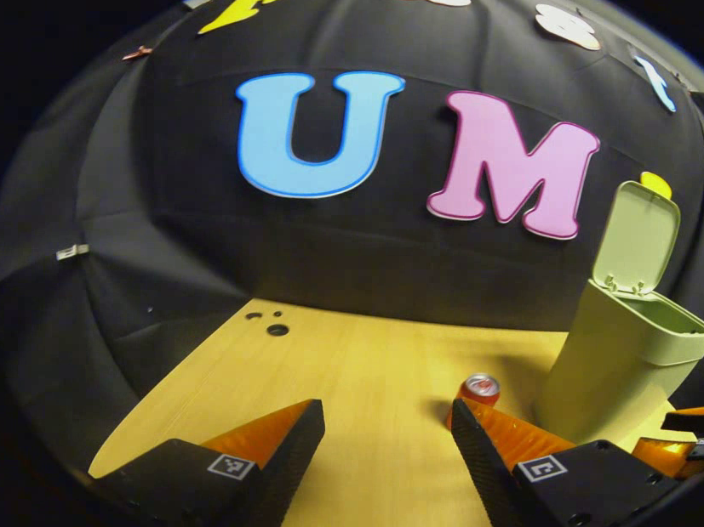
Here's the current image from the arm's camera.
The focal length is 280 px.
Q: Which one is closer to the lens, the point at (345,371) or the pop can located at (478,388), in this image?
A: That would be the pop can located at (478,388).
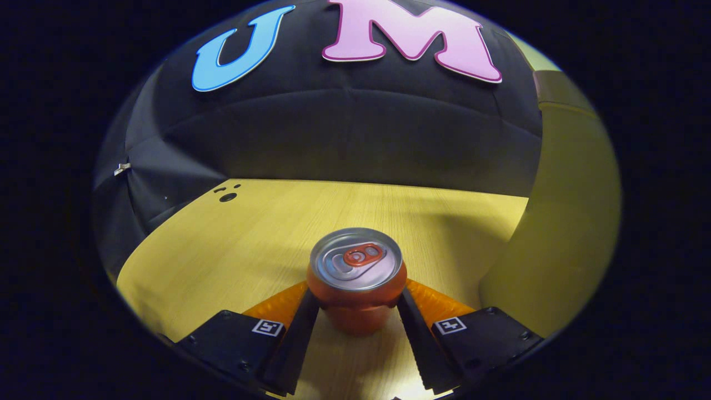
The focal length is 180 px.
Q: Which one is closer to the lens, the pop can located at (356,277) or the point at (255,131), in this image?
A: That would be the pop can located at (356,277).
